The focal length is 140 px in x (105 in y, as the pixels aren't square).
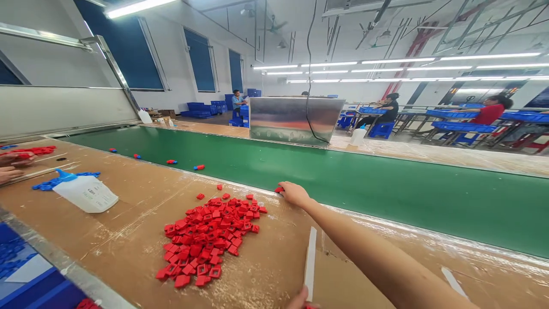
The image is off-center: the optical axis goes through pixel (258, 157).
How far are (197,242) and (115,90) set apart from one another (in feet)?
7.495

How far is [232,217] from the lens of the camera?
0.378m

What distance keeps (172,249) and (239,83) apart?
8.987m

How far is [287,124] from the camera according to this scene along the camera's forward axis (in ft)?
3.149

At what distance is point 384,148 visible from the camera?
0.993 metres

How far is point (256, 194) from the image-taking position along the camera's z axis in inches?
20.00

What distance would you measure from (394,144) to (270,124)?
1002 mm

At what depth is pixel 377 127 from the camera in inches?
142.82

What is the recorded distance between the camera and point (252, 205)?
44.3cm

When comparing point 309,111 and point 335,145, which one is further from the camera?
point 335,145

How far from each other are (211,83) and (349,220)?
25.943 feet

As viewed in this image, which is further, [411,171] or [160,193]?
[411,171]

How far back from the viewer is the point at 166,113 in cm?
499.1

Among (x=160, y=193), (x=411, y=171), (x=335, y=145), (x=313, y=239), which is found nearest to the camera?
(x=313, y=239)

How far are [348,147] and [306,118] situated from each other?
450mm

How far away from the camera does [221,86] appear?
665.9 cm

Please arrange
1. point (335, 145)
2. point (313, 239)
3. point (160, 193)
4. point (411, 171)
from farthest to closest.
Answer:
point (335, 145)
point (411, 171)
point (160, 193)
point (313, 239)

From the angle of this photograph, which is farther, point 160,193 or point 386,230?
point 160,193

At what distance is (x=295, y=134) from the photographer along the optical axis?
98.8 cm

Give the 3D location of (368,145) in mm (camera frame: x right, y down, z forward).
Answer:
(846, -124, 1051)

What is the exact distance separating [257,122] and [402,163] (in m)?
0.923

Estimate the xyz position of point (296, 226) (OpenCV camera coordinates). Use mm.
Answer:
(108, 264, 393)

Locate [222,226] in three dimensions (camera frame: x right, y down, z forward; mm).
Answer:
(-95, 240, 357)
